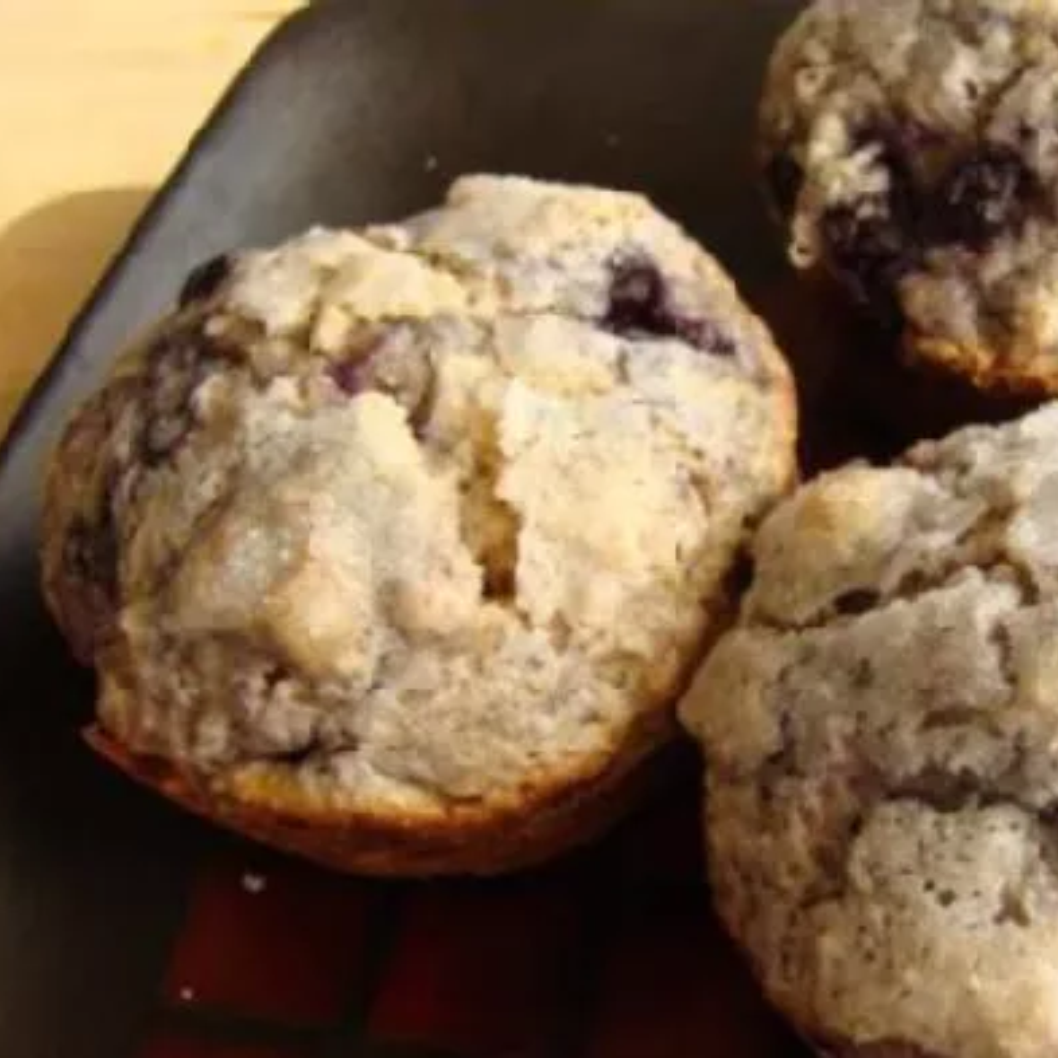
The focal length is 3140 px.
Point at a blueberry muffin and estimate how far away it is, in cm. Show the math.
Pixel: (421, 523)
Endpoints: (98, 744), (738, 302)
Size in the image = sqrt((738 - 98)^2 + (744 - 302)^2) = 778 px
True size: about 7.1 cm
Depth = focal length * true size / size in the image = 3140 * 7.1 / 778 = 28.7 cm
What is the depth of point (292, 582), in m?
0.280
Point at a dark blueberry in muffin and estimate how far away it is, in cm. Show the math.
Pixel: (90, 585)
Endpoints: (87, 663), (92, 523)
Size in the image = sqrt((92 - 87)^2 + (663 - 523)^2) = 140 px
True size: about 1.3 cm
Depth = focal length * true size / size in the image = 3140 * 1.3 / 140 = 29.2 cm
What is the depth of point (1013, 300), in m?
0.309
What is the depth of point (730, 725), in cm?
28.0
